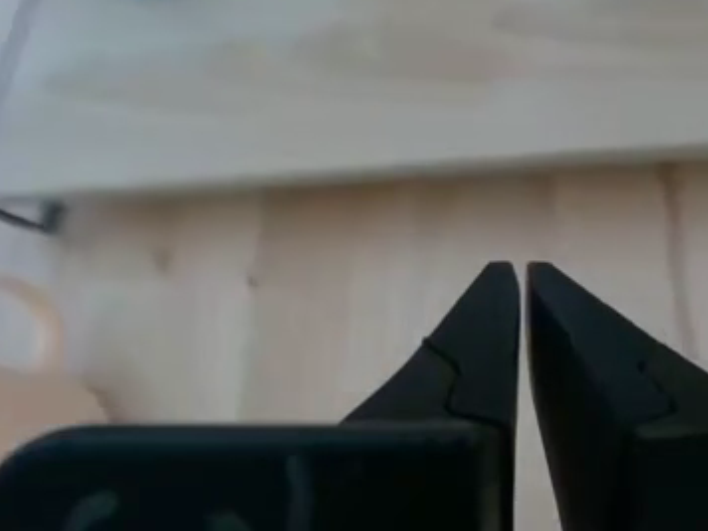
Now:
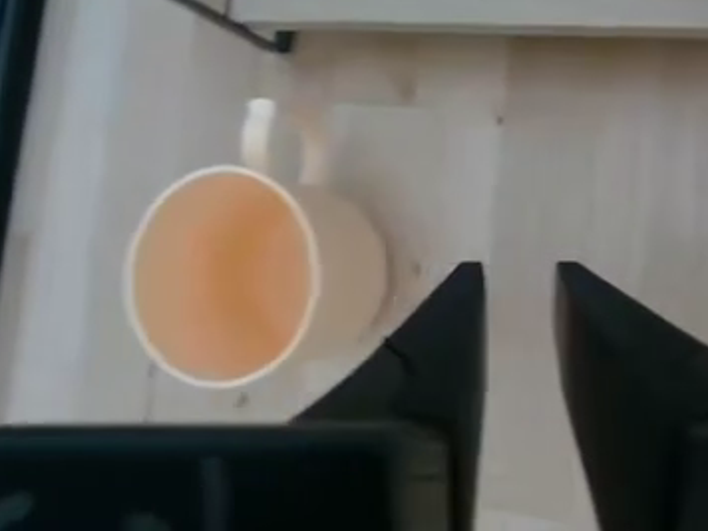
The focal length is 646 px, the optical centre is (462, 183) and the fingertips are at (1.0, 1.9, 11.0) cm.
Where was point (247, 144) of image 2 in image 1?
out of view
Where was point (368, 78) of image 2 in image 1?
[127, 251]
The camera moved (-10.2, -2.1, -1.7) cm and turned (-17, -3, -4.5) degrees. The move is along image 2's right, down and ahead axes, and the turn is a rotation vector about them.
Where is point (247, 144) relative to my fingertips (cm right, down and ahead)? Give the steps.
Match in image 1: out of view, so can't triangulate
Depth by eye ≈ 27.3 cm
Right of the camera = (x - centre x) * depth / focal length = (247 - 462) * 27.3 / 646 = -9.1 cm
Down from the camera = (y - centre y) * depth / focal length = (144 - 183) * 27.3 / 646 = -1.6 cm
Offset = (right, down, depth) - fingertips = (-9.1, -1.6, 27.3) - (1.0, 1.9, 11.0) = (-10.1, -3.5, 16.3) cm
Is that point where the fingertips would close? no
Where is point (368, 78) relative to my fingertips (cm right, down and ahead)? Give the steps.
Match in image 1: (127, 251)
Lens distortion: small
Corrected for the turn = (127, 251) rotated by (17, 3, 4.5) degrees = (166, 33)
Disparity in x = 166 - 368 = -202 px
Pixels from centre = 166 - 462 = -296 px
Depth = (focal length * move right - pixels from centre * move ahead) / disparity = (646 * (-10.2) - (-296) * (-1.7)) / (-202) = (-6589.2 - 503.2) / (-202) = -7092.4 / (-202) = 35.1 cm
Right of the camera = (x - centre x) * depth / focal length = (368 - 462) * 35.1 / 646 = -5.1 cm
Down from the camera = (y - centre y) * depth / focal length = (78 - 183) * 35.1 / 646 = -5.7 cm
Offset = (right, down, depth) - fingertips = (-5.1, -5.7, 35.1) - (1.0, 1.9, 11.0) = (-6.1, -7.6, 24.1) cm
Is that point where the fingertips would close? no
